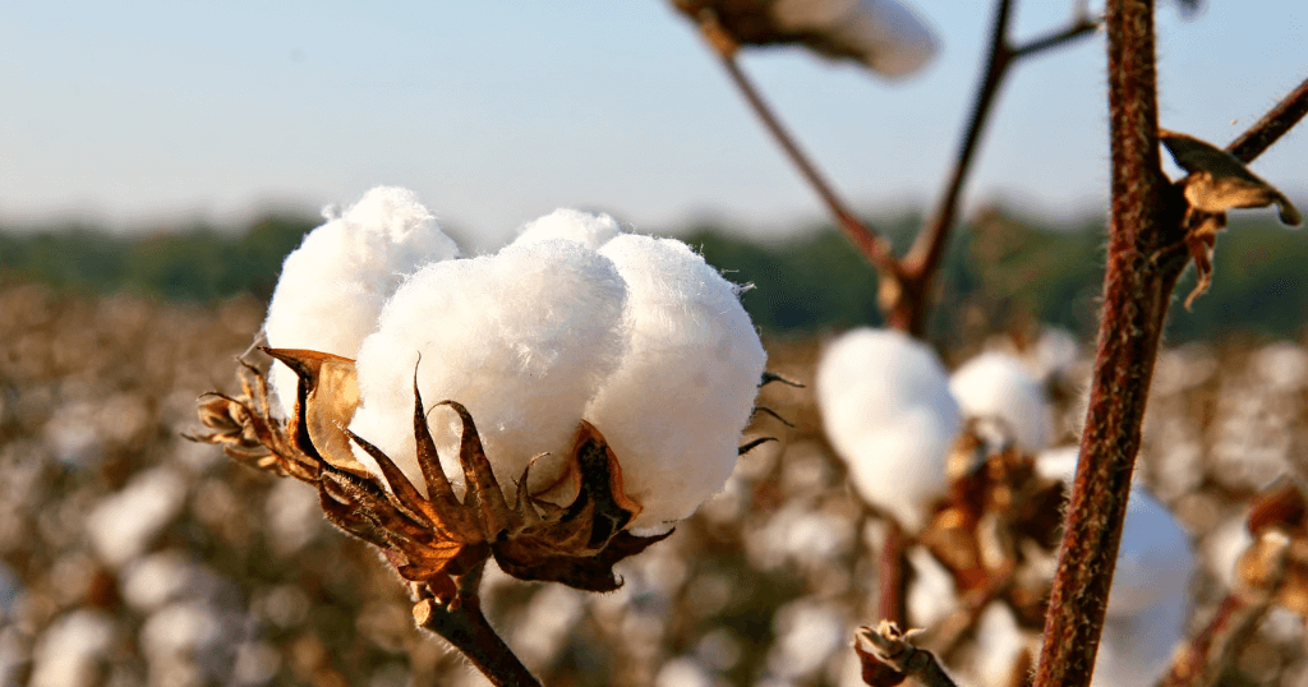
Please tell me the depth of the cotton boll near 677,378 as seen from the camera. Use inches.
9.6 inches.
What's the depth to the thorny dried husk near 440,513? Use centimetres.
24.1 centimetres.
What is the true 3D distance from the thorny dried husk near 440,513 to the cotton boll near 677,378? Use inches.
1.5 inches.
